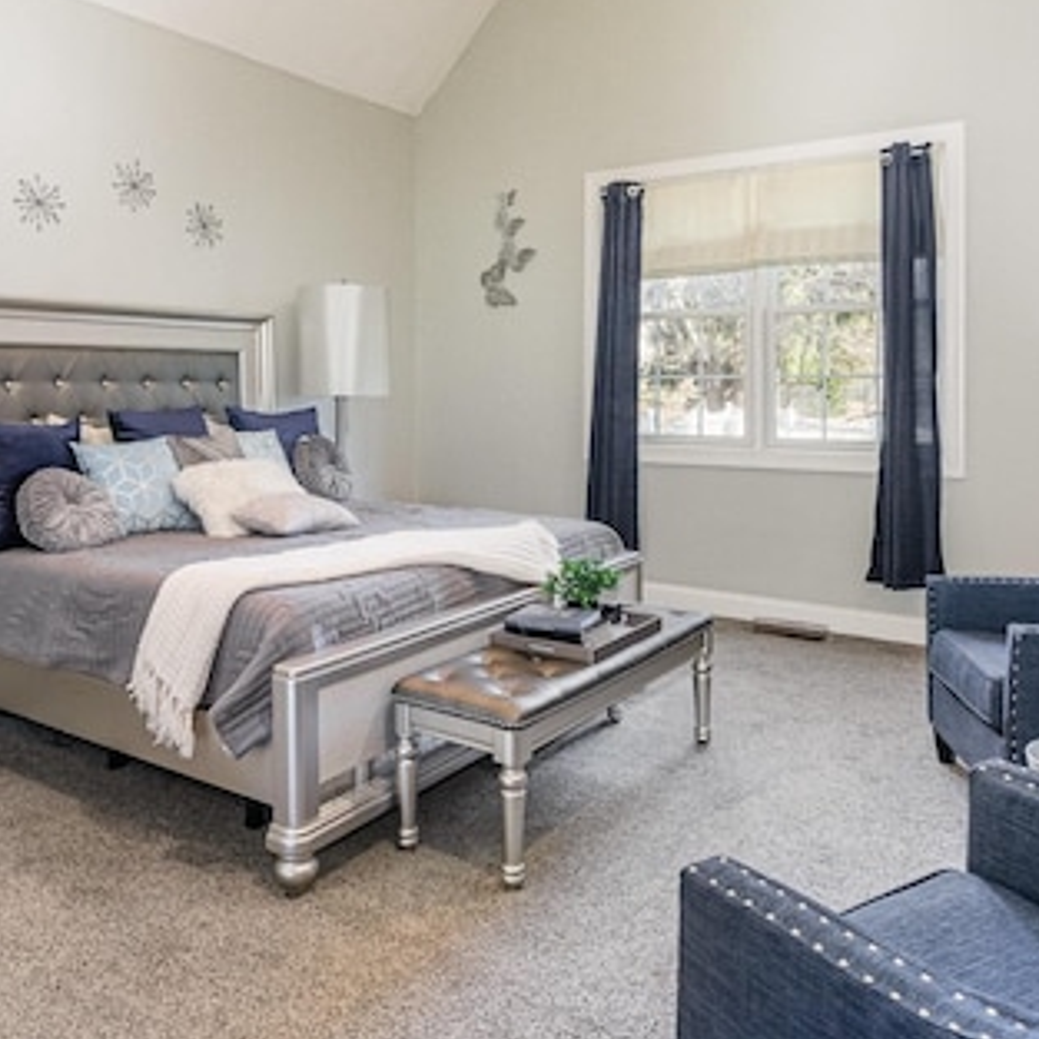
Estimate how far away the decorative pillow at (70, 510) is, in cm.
328.1
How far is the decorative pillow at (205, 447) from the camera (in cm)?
405.3
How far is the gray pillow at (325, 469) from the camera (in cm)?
437.1
